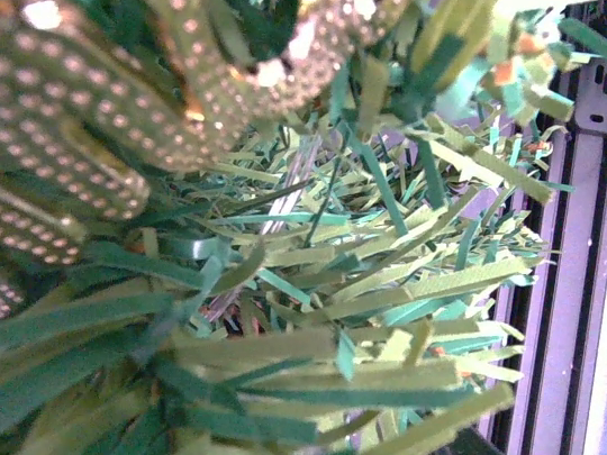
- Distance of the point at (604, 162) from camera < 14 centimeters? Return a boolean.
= false
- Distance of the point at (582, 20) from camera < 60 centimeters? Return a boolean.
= true
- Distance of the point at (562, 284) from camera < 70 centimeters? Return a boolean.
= true
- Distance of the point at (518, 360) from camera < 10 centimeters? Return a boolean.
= false
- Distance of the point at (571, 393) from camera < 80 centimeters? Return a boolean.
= true
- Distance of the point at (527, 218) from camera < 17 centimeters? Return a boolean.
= false
